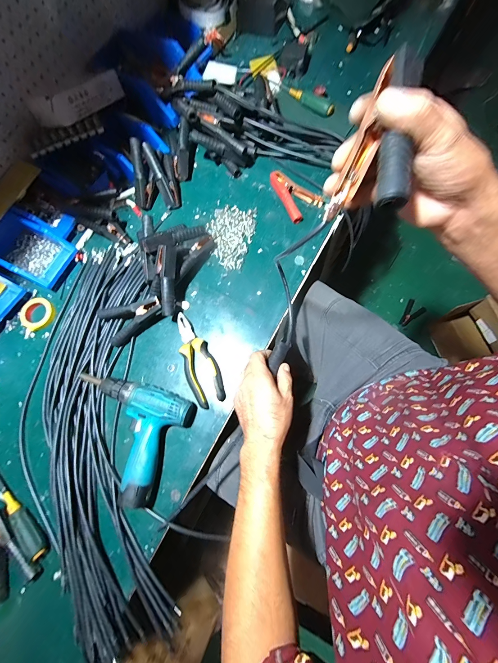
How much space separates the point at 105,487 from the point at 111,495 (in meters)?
0.021

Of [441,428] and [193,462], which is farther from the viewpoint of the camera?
[193,462]

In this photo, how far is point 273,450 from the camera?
34.3 cm

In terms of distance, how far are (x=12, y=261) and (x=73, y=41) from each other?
53.6 centimetres

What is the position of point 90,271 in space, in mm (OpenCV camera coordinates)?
(-365, -140, 612)

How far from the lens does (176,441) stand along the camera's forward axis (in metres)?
0.511

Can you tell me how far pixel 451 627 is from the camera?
152mm

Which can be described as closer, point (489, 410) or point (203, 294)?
point (489, 410)

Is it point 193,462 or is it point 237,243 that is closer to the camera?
point 193,462

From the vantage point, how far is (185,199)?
25.79 inches

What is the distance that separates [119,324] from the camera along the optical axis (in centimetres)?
58.3

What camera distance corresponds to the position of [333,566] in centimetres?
26.6

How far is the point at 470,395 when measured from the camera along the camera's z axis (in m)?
0.256

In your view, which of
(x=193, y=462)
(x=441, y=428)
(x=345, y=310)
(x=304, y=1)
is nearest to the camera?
(x=441, y=428)

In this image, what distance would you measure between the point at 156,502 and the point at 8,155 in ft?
2.713

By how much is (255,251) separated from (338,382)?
13.17 inches

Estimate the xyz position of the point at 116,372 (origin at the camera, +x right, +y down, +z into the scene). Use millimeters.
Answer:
(-282, 88, 565)

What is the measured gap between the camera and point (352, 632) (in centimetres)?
21.0

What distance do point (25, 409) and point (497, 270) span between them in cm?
81.3

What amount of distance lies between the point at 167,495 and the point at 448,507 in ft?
1.481

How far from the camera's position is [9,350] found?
0.591 metres

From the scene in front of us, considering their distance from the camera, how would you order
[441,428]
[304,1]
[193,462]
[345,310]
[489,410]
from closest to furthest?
1. [489,410]
2. [441,428]
3. [193,462]
4. [345,310]
5. [304,1]

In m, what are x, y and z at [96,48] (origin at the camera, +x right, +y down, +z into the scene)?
(-0.382, -0.710, 0.664)
